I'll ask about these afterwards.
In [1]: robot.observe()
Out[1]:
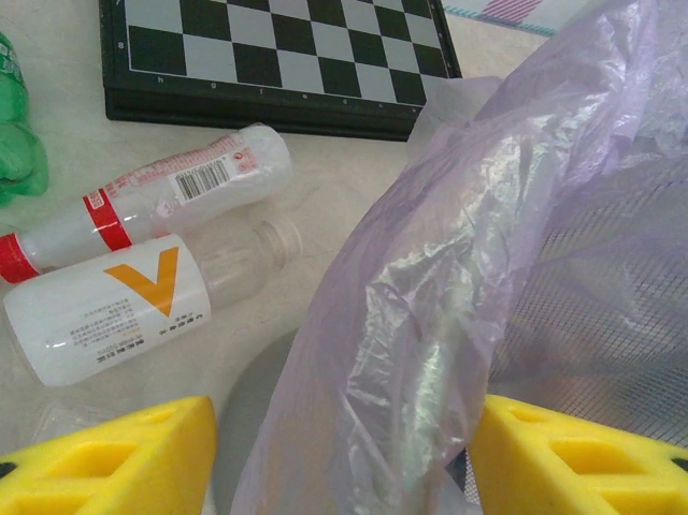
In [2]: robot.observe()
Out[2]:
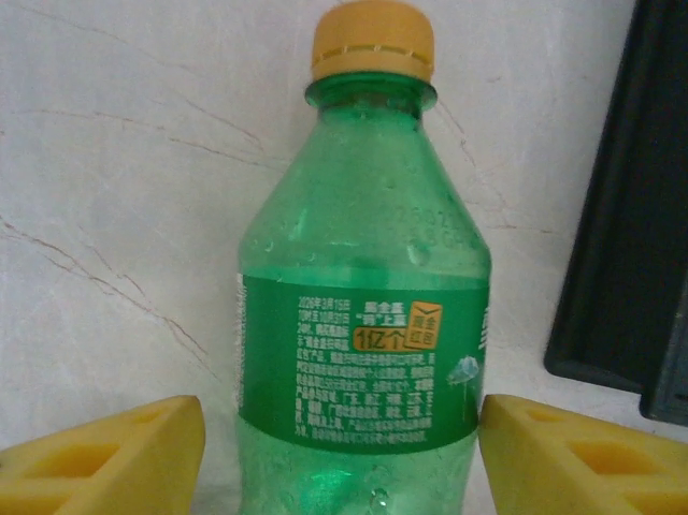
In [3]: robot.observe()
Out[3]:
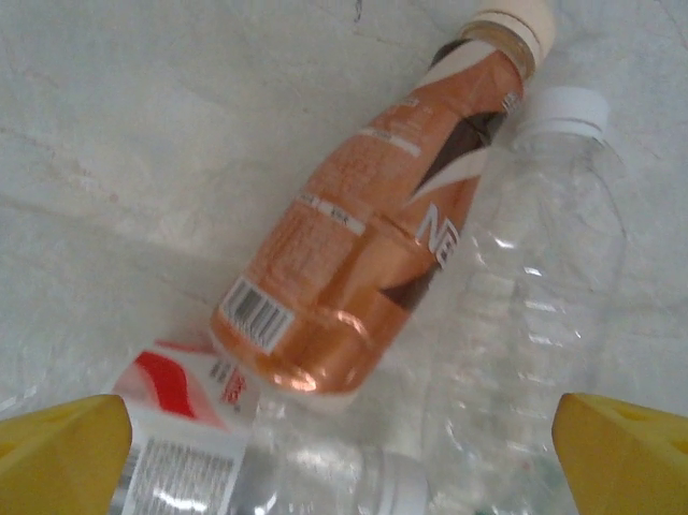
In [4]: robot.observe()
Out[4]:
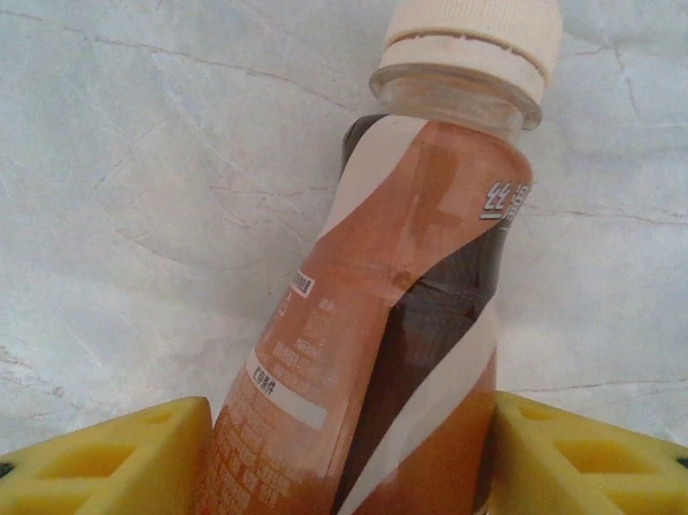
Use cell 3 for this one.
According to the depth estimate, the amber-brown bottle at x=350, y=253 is 126mm from the camera.
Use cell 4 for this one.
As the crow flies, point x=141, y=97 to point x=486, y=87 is 83mm.
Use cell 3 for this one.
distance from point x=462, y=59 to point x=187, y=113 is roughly 110mm
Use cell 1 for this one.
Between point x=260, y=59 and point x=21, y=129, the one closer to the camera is point x=21, y=129.
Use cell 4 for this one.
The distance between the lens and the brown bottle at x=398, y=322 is 68mm.
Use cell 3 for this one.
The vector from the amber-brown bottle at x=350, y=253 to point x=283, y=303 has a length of 25mm.
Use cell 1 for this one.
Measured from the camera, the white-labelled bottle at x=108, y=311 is 236mm away.
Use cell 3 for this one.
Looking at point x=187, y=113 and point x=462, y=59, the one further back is point x=187, y=113.
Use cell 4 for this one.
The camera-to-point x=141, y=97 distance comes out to 106mm.
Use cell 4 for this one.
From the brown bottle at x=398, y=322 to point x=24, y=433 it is 134mm.
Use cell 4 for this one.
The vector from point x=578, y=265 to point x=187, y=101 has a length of 107mm.
